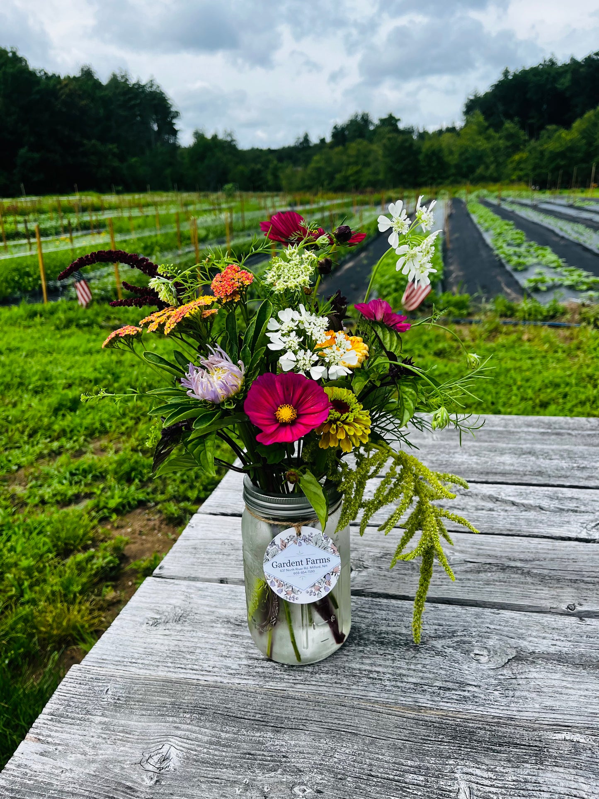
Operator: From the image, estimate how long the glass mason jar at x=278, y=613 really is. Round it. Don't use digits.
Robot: seventeen centimetres
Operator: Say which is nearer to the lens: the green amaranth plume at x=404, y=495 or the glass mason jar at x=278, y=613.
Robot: the green amaranth plume
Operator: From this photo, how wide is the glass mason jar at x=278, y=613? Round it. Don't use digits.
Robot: eleven centimetres
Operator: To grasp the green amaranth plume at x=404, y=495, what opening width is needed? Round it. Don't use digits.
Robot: twelve centimetres
